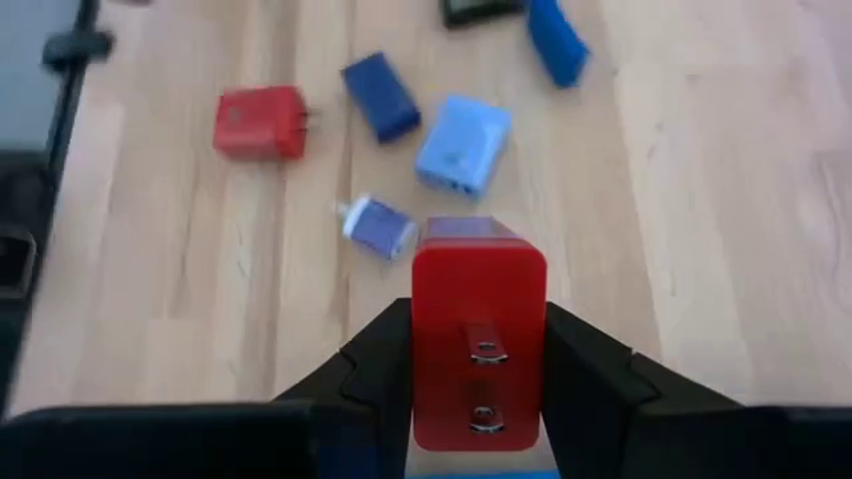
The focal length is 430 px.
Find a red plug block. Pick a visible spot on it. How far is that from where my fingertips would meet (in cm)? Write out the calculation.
Where the fingertips would meet: pixel (468, 313), depth ~ 10.9 cm
Red plug block: pixel (261, 117), depth ~ 28.2 cm
Ahead = object depth - fingertip depth = 28.2 - 10.9 = 17.3 cm
Right of the fingertips ~ -12.0 cm
Down from the fingertips ~ -9.9 cm
Distance = sqrt(ahead**2 + right**2 + down**2) = sqrt(17.3**2 + (-12.0)**2 + (-9.9)**2) = 23.3 cm
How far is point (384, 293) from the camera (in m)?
0.270
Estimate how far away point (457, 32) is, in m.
0.314
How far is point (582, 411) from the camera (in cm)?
7.3
